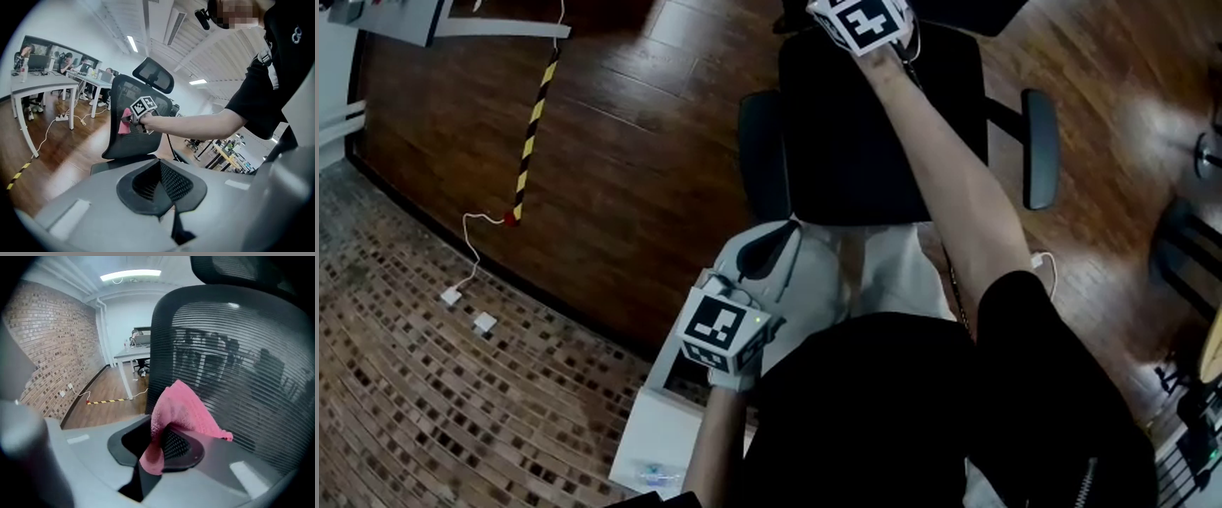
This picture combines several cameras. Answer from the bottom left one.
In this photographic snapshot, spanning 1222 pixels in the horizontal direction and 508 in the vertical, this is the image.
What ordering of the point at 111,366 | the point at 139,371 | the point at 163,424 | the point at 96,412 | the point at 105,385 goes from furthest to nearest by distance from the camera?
the point at 111,366
the point at 139,371
the point at 105,385
the point at 96,412
the point at 163,424

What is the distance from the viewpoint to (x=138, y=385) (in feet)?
5.164

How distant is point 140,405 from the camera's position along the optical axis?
3.650 ft

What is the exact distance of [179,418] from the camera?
86mm

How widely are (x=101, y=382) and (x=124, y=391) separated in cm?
91.5

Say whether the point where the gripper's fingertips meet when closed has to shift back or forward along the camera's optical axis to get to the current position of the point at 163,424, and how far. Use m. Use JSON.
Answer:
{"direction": "back", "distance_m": 0.021}

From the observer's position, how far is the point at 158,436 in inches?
3.39

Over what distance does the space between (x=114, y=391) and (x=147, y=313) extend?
2.665m

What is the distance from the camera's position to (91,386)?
1558 millimetres

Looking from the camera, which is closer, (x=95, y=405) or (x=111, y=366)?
(x=95, y=405)

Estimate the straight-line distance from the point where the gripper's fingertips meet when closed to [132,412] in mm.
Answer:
1052

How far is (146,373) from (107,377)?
3.804ft

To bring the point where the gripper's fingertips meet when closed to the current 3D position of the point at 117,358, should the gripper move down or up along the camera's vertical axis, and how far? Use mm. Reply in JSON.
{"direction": "up", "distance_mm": 311}

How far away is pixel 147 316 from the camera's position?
2.118 m

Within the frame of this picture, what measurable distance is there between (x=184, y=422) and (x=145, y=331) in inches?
119.57

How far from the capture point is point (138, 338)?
54.61 inches

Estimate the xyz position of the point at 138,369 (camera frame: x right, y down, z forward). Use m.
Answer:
(-0.622, -0.347, 2.313)

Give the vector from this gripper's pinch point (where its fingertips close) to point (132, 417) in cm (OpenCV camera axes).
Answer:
(-34.2, 46.9, 82.2)

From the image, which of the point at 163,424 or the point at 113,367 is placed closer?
the point at 163,424

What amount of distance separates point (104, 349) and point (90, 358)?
2.676 ft

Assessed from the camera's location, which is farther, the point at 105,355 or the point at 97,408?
the point at 105,355

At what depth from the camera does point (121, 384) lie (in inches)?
64.44

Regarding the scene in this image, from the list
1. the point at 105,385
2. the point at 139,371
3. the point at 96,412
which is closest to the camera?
the point at 96,412

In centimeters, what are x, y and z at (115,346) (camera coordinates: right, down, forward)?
(-152.1, -122.5, 237.3)

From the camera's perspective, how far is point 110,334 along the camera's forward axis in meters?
2.123

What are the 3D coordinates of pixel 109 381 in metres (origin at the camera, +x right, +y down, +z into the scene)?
(-1.264, 0.051, 1.735)

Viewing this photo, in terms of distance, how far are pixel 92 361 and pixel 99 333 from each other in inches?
46.16
